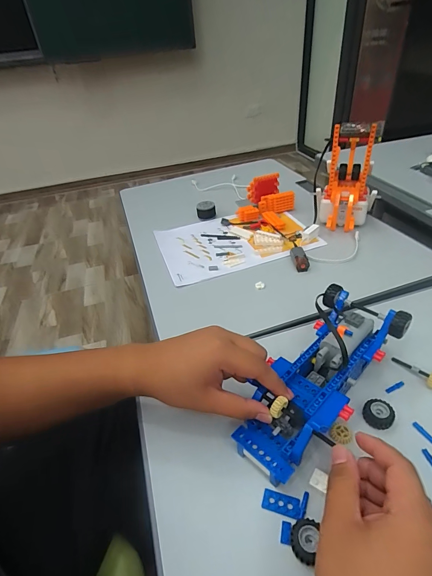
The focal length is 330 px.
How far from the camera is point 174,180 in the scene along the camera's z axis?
1002 mm

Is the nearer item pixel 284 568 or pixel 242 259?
pixel 284 568

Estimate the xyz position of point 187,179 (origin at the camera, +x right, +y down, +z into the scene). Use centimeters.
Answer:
(-8.7, -32.6, 99.2)

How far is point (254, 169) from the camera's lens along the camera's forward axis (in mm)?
1029

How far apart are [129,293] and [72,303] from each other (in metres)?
0.288

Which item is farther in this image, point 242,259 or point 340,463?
point 242,259

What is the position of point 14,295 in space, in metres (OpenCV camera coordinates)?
(-1.002, 0.037, 1.641)

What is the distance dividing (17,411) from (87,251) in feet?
6.360

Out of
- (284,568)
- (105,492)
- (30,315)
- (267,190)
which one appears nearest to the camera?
(284,568)

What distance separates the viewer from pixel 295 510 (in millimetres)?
289

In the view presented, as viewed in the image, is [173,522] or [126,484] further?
[126,484]

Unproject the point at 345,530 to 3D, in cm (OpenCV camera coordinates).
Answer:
(8.3, 15.4, 21.0)

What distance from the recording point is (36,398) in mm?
336

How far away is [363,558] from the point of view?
0.652ft

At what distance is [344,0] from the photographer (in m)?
2.134

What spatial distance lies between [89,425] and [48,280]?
55.23 inches

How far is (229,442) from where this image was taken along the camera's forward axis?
342 mm

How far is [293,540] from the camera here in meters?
0.266

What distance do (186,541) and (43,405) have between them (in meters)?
0.186

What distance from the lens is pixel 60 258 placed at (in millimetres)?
1958

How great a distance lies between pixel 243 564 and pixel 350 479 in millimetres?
122

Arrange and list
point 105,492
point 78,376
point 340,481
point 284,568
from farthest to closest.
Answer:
point 105,492, point 78,376, point 284,568, point 340,481

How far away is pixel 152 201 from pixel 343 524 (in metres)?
0.926
